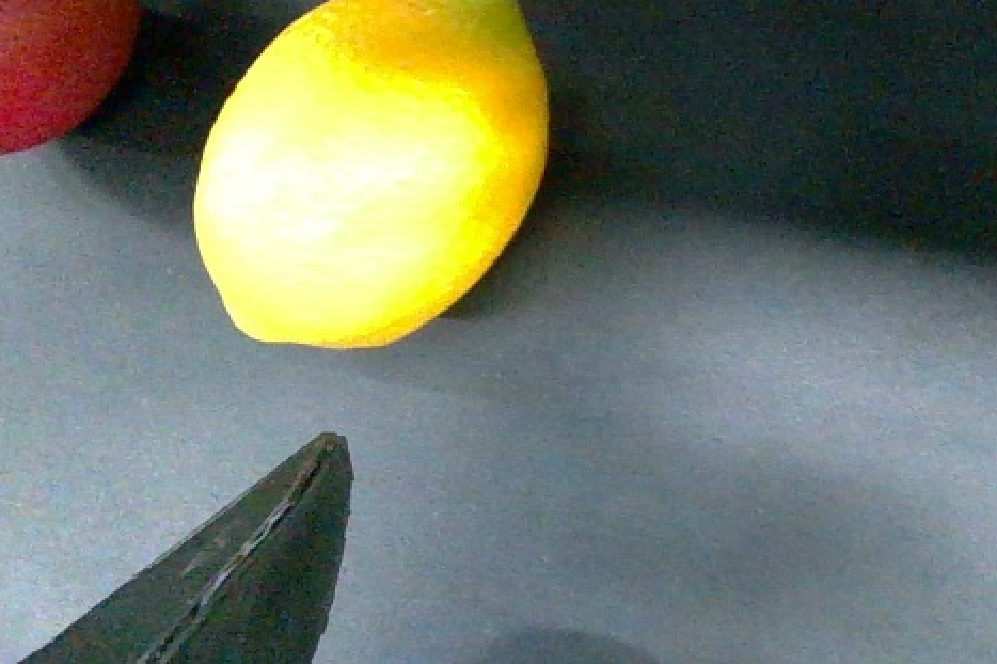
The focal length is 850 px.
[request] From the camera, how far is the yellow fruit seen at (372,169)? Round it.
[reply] 15 cm
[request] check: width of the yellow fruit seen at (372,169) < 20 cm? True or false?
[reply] true
